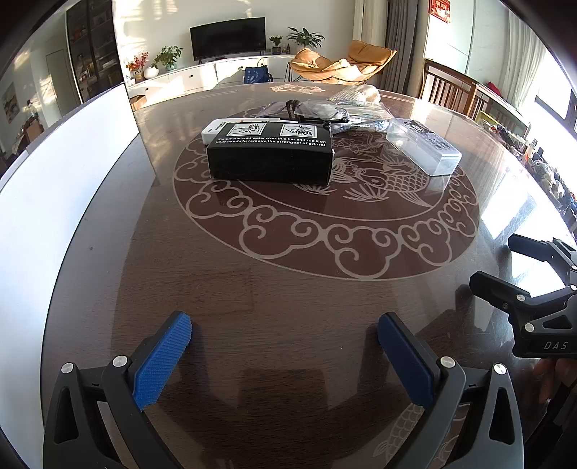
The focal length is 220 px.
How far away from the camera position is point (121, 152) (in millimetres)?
242

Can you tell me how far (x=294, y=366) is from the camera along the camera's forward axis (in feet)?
0.34

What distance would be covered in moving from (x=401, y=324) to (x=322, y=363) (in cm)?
4.5

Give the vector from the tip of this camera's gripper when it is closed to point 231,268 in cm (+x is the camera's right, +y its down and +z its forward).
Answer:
(-3.2, -2.4, 0.6)

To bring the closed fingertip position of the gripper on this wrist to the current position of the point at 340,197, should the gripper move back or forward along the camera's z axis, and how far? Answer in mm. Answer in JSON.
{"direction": "forward", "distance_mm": 44}

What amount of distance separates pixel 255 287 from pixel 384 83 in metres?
2.94

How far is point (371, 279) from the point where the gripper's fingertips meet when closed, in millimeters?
59

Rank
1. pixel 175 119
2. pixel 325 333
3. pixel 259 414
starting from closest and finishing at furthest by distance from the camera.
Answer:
pixel 259 414 → pixel 325 333 → pixel 175 119

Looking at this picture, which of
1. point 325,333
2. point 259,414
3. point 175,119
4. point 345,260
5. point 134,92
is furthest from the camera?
point 134,92

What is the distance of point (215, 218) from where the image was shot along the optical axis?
0.16 m

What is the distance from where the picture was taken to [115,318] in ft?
0.37

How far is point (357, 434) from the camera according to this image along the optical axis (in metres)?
0.08

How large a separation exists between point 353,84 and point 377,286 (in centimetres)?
201.5

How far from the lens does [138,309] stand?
118 mm

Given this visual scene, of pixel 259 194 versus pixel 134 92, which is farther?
pixel 134 92

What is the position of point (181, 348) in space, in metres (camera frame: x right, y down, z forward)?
(-0.051, 0.050, 0.097)

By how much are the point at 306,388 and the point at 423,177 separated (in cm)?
23.2

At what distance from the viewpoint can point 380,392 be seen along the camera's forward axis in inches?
3.62

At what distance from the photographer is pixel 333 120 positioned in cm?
21.3

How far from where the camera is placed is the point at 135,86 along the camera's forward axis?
69.65 inches

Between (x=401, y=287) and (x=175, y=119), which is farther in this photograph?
(x=175, y=119)

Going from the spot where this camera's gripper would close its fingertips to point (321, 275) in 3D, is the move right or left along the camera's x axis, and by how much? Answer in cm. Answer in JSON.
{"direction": "right", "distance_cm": 2.4}

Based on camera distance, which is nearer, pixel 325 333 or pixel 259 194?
pixel 325 333

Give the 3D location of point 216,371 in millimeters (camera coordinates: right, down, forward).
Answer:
(-35, 63, 100)

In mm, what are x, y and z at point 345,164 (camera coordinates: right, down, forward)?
(62, -86, 203)

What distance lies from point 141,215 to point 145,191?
0.116 ft

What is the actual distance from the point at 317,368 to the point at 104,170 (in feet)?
1.04
